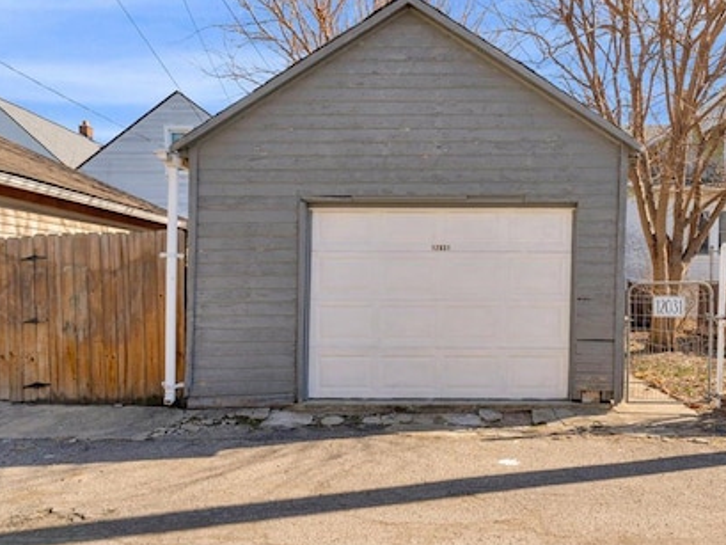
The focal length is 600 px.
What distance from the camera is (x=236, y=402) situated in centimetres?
733

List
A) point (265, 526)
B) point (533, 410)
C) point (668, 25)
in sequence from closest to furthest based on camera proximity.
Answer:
point (265, 526), point (533, 410), point (668, 25)

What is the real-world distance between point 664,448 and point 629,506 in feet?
5.41

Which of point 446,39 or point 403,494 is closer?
point 403,494

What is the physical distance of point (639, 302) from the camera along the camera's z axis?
7.63 metres

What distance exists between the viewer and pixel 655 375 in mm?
8540

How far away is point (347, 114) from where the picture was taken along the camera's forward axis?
7.45 m

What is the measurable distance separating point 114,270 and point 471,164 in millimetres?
4509

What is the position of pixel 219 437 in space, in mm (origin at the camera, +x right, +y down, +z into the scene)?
(-1446, 1700, 6259)

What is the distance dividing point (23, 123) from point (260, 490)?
71.4 ft

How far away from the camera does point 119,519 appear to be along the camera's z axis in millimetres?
4178

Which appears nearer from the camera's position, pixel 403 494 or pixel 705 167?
pixel 403 494

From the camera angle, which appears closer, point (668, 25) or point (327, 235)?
point (327, 235)

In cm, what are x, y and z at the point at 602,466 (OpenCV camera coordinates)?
(207, 167, 487)

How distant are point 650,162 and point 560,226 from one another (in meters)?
5.91

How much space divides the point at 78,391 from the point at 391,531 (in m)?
5.35

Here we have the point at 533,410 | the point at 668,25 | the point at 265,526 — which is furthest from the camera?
the point at 668,25

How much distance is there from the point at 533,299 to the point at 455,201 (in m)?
1.52

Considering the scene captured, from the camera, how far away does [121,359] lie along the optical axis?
7624mm

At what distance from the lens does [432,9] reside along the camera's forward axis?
7.19m

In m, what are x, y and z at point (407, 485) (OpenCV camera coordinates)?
(0.36, 1.68, 4.60)

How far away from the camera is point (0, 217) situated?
28.1 ft

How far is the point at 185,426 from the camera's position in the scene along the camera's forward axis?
6.66 metres
